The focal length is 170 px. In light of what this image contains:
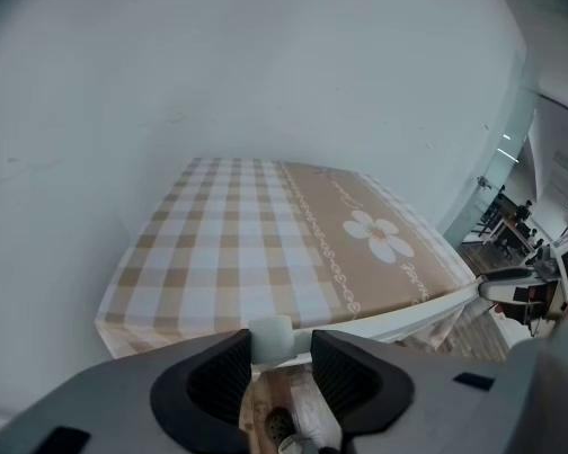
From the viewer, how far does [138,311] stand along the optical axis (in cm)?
14.8

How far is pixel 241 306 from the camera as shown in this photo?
0.603 feet

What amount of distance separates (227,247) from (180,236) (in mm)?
85

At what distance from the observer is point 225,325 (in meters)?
0.16

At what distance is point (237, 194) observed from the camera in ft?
1.29

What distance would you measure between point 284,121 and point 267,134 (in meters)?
0.09

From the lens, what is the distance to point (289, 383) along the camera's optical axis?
614 millimetres

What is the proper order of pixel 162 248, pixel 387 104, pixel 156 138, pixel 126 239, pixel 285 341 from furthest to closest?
pixel 126 239
pixel 387 104
pixel 156 138
pixel 162 248
pixel 285 341

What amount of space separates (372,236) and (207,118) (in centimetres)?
67.5

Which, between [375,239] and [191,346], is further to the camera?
[375,239]

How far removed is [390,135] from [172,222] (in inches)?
38.47

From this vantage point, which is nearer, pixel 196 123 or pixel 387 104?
pixel 196 123

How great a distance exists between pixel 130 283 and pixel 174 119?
2.076 ft

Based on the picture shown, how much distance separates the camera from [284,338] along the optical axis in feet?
0.30

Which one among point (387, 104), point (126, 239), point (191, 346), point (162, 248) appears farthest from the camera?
point (126, 239)

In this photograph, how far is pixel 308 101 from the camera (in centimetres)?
60.0

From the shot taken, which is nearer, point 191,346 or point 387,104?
point 191,346

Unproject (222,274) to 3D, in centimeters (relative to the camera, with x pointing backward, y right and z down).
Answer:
(-21.6, -8.4, 6.3)

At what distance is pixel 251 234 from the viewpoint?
0.29 metres

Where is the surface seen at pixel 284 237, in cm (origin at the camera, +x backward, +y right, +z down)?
(-29.9, 0.1, 1.8)

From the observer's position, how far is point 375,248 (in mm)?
320

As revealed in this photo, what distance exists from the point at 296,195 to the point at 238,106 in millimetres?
441

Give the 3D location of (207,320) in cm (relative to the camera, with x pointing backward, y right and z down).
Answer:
(-16.3, -8.6, 10.3)
